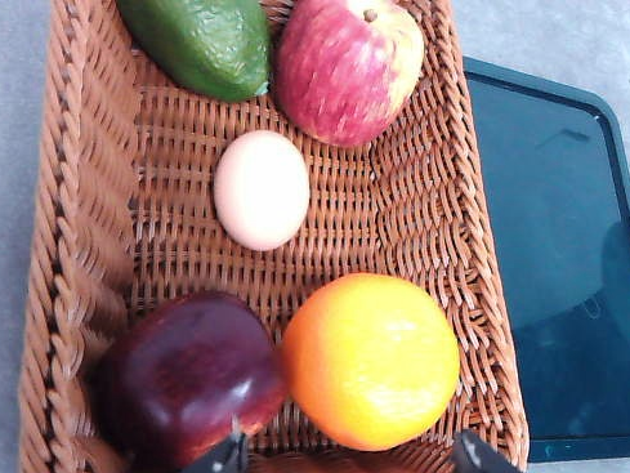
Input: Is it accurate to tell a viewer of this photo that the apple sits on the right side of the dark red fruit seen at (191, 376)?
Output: yes
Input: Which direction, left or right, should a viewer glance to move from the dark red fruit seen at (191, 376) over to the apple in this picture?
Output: right
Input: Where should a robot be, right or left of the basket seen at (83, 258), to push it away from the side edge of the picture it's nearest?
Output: left
